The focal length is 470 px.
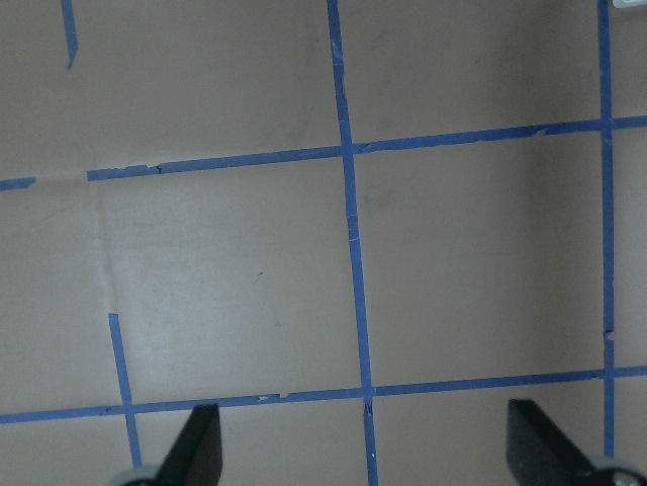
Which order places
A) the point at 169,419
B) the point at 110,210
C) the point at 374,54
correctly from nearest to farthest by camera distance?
1. the point at 374,54
2. the point at 110,210
3. the point at 169,419

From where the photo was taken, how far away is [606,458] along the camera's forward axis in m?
0.475

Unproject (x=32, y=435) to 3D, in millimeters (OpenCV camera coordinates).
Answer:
(-316, 209, 494)

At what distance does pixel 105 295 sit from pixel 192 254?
9.9cm

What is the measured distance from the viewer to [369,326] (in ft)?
1.524

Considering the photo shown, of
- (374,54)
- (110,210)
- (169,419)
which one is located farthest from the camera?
(169,419)

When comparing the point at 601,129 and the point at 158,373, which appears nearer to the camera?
the point at 601,129

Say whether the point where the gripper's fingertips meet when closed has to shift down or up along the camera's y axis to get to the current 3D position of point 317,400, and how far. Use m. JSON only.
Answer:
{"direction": "down", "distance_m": 0.104}

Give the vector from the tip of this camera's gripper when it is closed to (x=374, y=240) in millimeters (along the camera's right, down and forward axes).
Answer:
(33, -59, 292)

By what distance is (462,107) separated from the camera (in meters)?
0.431

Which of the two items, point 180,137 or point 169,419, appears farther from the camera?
point 169,419

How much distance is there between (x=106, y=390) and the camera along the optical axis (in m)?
0.484

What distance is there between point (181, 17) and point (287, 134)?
14.3 cm

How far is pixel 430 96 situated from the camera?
0.430 m

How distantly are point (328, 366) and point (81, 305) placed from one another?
257 millimetres

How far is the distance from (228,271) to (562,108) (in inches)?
13.76

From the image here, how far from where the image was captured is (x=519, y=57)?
1.387 ft

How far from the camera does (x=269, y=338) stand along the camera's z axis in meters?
0.470

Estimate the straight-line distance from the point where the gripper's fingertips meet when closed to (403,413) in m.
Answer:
0.344

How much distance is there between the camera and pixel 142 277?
0.465 metres

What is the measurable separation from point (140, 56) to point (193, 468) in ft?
1.369

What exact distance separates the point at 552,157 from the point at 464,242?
0.112 m

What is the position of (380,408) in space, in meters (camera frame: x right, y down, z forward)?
(0.052, 0.172, 0.476)

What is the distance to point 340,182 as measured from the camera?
1.460 feet

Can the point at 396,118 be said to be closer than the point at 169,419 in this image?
Yes

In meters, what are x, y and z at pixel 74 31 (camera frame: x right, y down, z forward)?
(-0.238, -0.194, 0.434)

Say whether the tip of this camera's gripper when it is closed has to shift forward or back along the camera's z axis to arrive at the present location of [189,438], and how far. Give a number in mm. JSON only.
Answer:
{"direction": "back", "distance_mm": 37}
